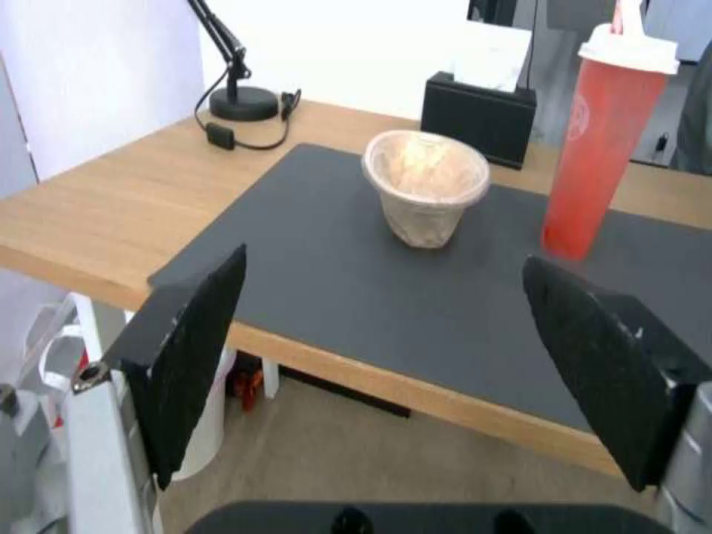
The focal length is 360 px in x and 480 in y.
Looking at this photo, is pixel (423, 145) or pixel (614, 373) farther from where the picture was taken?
pixel (423, 145)
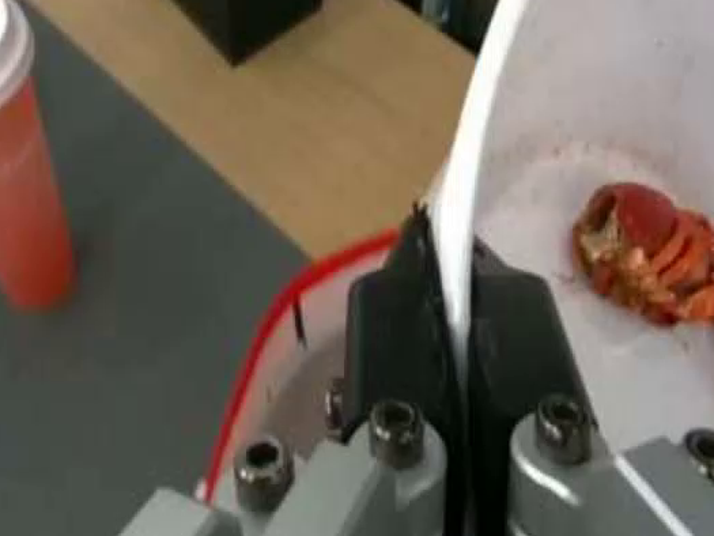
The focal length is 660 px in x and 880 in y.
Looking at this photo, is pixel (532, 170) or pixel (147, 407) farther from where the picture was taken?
pixel (147, 407)
